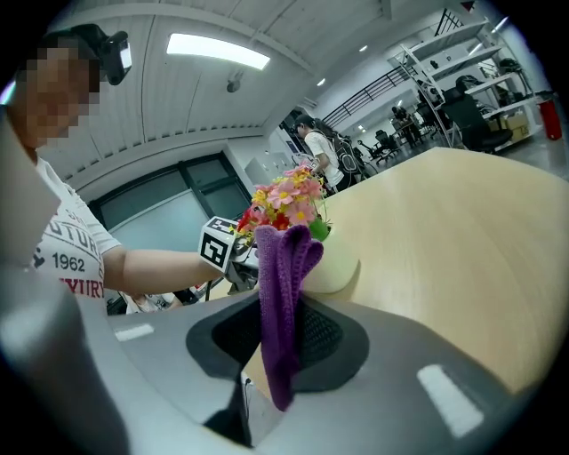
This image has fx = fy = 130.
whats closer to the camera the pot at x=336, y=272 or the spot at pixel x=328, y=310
spot at pixel x=328, y=310
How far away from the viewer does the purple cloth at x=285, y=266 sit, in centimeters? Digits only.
7.7
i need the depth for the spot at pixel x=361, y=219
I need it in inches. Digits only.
14.7
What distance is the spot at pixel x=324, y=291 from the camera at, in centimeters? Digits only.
18.9
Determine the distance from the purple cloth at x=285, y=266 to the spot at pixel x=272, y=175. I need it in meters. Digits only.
2.513
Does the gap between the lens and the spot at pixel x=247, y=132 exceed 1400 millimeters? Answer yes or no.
Yes
